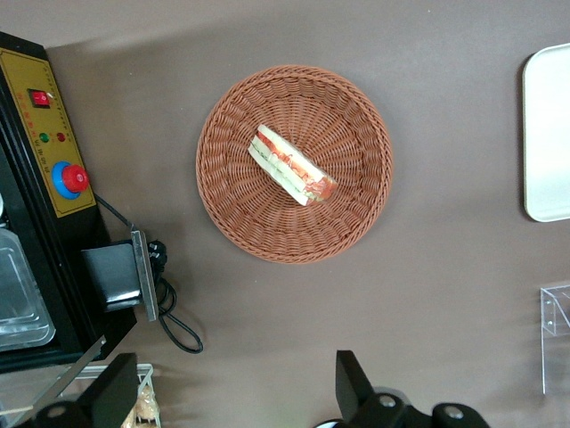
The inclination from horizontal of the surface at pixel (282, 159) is 40 deg.
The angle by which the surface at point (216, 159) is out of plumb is 30 deg.
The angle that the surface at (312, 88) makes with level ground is 63 deg.
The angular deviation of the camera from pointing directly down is 14 deg.
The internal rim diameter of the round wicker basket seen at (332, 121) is 27.4 centimetres.
